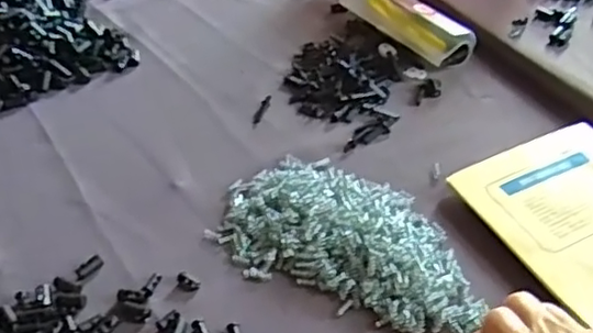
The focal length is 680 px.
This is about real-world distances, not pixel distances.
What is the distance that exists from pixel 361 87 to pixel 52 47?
30.0cm

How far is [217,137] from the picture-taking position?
0.585m

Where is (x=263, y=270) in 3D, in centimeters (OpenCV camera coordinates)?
(-2.3, 7.2, 47.3)

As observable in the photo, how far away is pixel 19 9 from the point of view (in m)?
0.681

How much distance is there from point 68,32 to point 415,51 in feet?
1.117

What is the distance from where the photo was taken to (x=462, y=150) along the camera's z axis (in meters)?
0.552

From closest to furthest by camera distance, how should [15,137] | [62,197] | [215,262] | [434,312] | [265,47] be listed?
[434,312]
[215,262]
[62,197]
[15,137]
[265,47]

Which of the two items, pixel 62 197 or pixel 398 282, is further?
pixel 62 197

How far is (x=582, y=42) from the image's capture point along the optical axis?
65.2 cm

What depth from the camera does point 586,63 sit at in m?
0.619

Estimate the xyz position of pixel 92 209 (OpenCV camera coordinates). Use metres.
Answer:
(-0.153, 0.033, 0.535)

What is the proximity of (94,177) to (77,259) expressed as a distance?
0.289 feet

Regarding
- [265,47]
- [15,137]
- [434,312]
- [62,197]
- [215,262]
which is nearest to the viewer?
[434,312]

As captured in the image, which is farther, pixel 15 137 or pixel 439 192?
pixel 15 137

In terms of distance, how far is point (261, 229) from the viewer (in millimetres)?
494

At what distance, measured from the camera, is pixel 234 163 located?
0.562 metres

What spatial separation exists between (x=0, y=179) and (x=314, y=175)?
25.1 centimetres

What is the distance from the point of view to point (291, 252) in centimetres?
47.4

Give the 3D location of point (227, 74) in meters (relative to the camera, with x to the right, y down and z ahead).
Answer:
(-0.065, -0.089, 0.670)

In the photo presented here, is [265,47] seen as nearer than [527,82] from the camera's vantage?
No

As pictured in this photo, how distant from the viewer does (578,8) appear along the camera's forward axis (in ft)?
2.291

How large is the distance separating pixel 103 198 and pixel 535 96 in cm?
38.0

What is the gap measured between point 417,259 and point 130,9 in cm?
47.3
